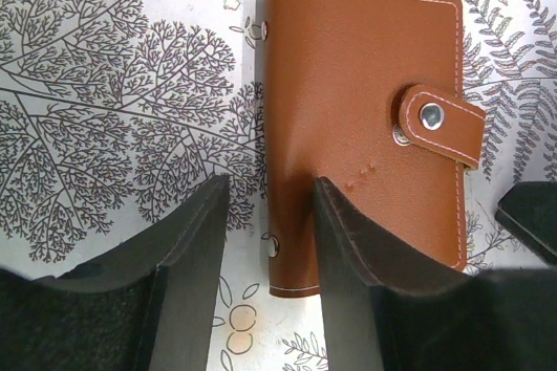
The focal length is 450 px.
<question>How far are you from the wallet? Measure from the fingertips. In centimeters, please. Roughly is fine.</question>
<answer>I'd put it at 4 cm.</answer>
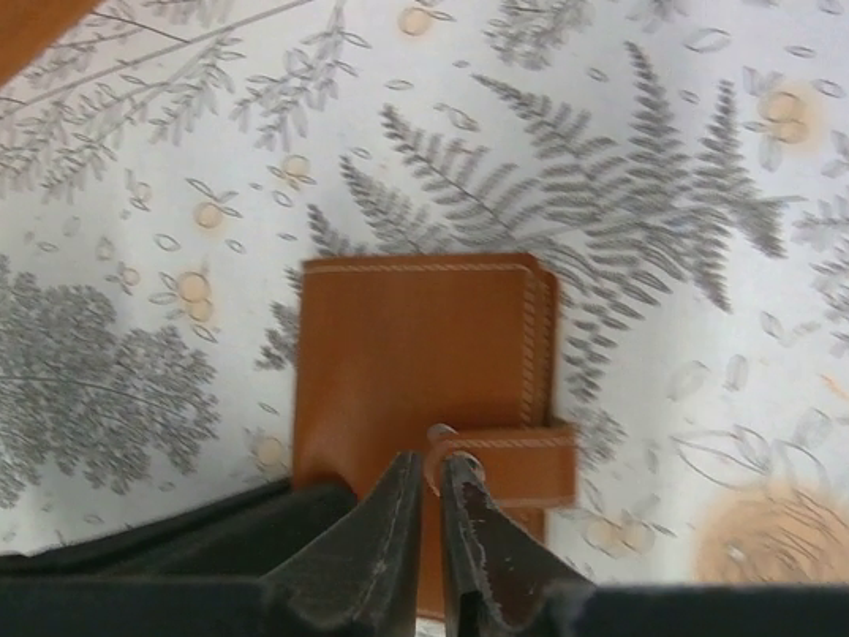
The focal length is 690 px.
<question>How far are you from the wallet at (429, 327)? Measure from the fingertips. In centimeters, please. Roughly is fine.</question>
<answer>I'd put it at 5 cm.</answer>
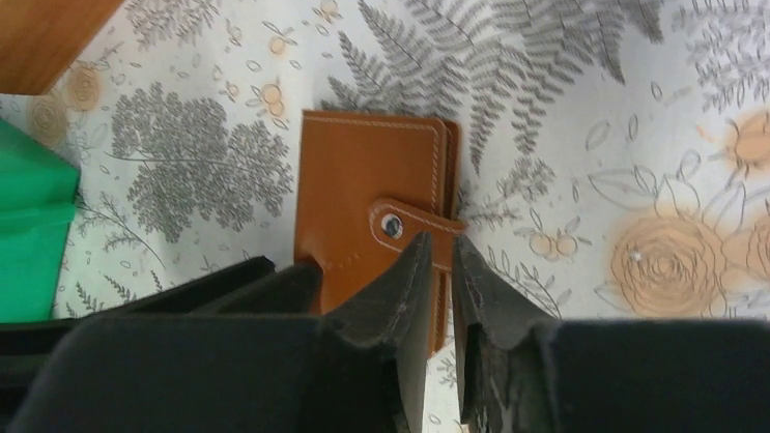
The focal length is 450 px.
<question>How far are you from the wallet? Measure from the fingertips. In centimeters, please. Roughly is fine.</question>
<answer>I'd put it at 6 cm.</answer>
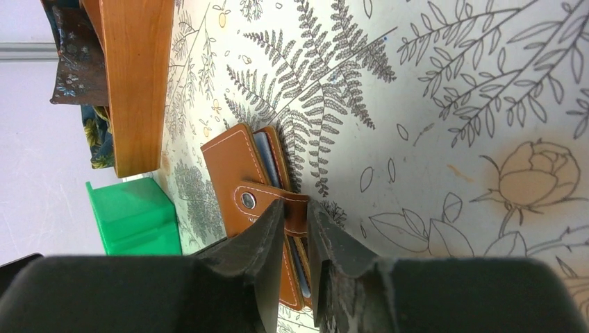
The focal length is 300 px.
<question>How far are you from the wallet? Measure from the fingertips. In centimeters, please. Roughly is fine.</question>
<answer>I'd put it at 4 cm.</answer>
